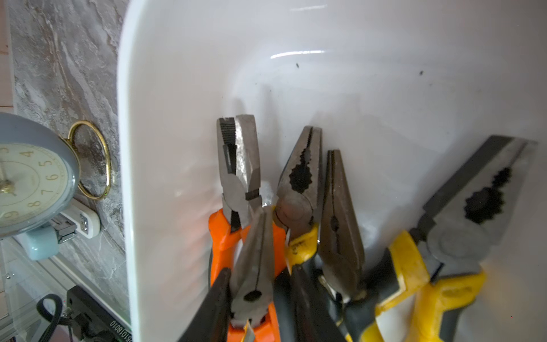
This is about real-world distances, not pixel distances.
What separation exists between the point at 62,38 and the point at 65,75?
0.093 ft

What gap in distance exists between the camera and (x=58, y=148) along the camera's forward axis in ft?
0.509

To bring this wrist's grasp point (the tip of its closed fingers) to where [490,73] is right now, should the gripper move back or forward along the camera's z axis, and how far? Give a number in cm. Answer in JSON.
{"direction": "back", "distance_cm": 1.8}

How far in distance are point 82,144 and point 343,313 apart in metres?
0.258

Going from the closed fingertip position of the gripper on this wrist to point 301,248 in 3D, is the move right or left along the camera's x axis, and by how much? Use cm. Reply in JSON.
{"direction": "right", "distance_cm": 2.0}

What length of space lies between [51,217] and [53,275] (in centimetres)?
20.7

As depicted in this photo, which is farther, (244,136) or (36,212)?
(36,212)

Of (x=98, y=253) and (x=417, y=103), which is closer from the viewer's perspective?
(x=417, y=103)

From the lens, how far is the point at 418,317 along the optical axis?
0.096 metres

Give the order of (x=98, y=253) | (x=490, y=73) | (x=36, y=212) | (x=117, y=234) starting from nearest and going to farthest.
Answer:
(x=490, y=73), (x=36, y=212), (x=117, y=234), (x=98, y=253)

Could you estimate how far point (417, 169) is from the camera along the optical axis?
94 millimetres

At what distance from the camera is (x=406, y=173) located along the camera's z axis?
9.6 centimetres

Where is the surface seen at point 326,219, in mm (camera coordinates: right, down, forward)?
(33, 25, 101)

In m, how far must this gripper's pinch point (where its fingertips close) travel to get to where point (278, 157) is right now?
0.063

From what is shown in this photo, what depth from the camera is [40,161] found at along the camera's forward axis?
0.146 metres

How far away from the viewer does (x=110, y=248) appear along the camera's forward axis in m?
0.213

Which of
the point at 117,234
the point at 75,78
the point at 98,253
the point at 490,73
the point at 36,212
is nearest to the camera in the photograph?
the point at 490,73

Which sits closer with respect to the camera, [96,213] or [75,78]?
[75,78]

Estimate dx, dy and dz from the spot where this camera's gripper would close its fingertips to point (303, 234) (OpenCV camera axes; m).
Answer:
(0.022, -0.017, 0.011)

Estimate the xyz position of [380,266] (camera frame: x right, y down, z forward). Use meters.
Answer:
(0.062, 0.048, 0.100)

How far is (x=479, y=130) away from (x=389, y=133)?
0.033m

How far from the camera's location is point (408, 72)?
0.285 feet

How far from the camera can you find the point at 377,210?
0.106m

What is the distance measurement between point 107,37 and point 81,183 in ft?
0.474

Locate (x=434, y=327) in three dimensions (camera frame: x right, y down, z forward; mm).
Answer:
(80, 69, 90)

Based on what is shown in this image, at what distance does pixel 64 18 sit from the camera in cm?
16.4

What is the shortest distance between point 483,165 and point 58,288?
472mm
